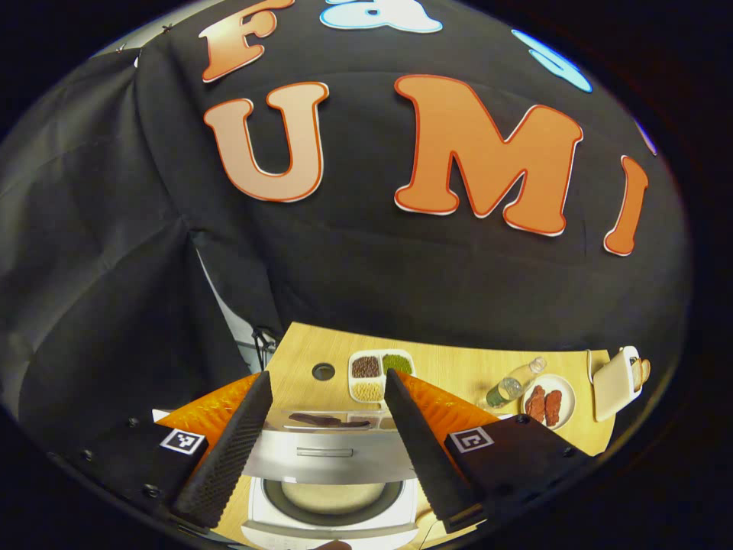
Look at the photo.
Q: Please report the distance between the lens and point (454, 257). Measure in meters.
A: Maybe 0.487 m.
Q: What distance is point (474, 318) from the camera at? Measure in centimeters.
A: Roughly 57.6 cm.
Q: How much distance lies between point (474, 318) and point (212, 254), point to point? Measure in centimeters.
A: About 84.4 cm, straight-line.
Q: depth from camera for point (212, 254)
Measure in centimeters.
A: Its depth is about 71.9 cm.
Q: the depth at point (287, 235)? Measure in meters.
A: Roughly 0.576 m from the viewpoint.
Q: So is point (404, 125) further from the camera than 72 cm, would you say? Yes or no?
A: no
